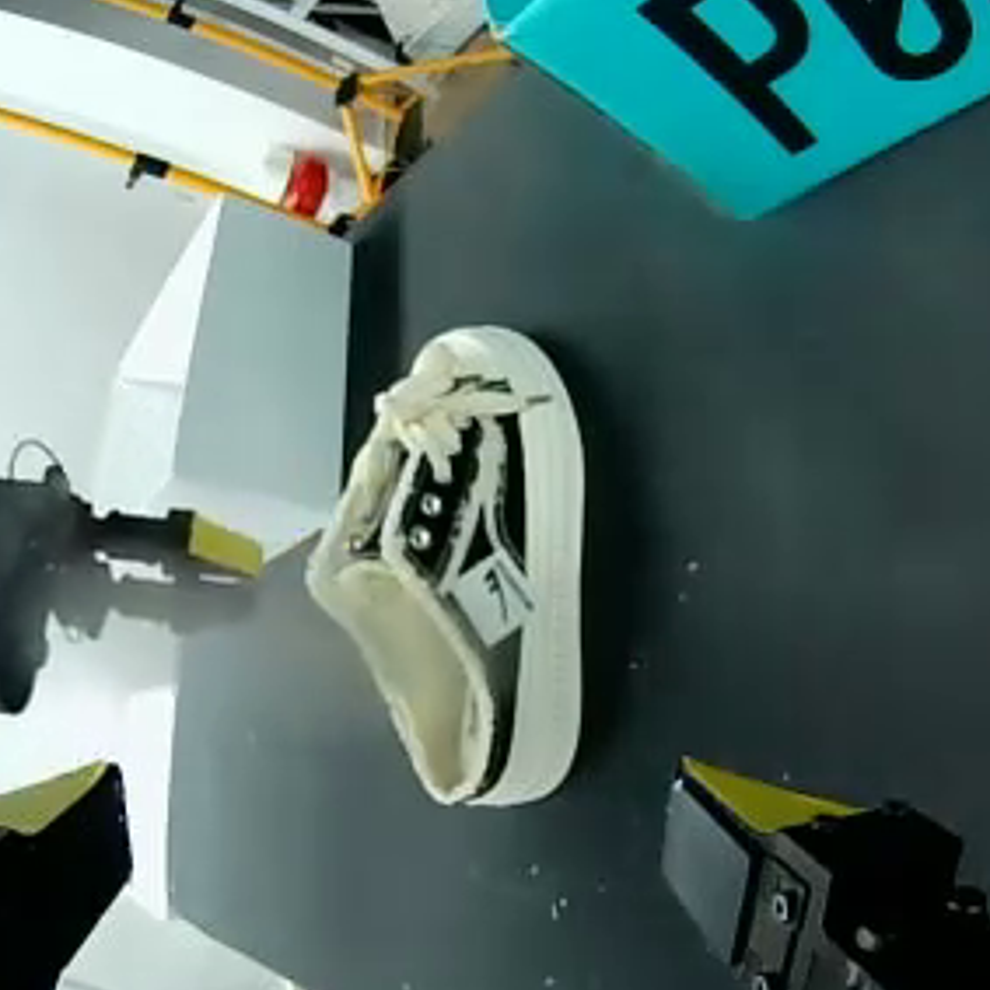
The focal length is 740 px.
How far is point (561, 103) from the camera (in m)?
0.455
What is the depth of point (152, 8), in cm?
163.2
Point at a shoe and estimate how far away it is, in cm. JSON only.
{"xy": [449, 554], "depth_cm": 33.0}
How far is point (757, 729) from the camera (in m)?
0.254
